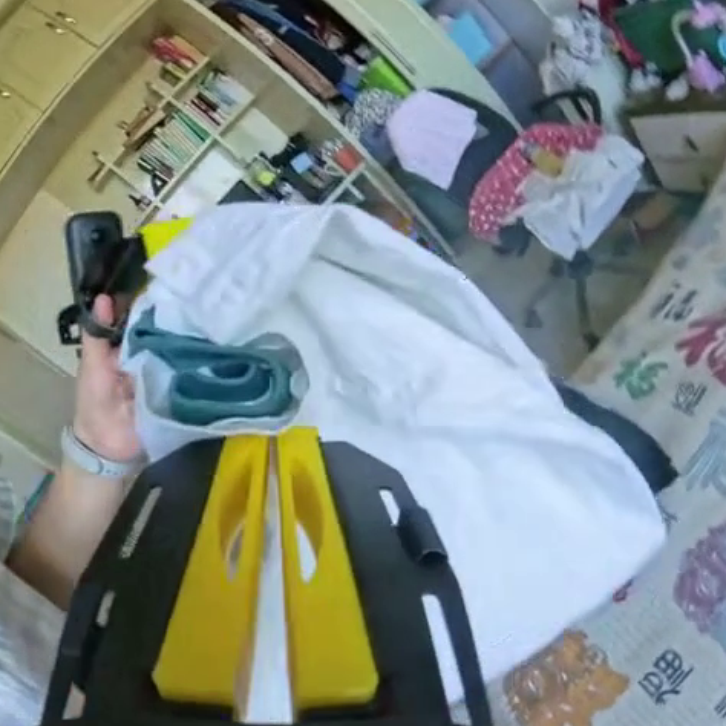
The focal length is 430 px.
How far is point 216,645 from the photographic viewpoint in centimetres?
5.4

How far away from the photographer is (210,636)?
0.055m

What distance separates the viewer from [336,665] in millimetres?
55

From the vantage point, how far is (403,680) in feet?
0.177

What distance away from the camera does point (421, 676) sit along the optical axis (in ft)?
0.180

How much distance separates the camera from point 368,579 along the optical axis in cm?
7.1

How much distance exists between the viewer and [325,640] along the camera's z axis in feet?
0.191

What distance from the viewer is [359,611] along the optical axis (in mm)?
64
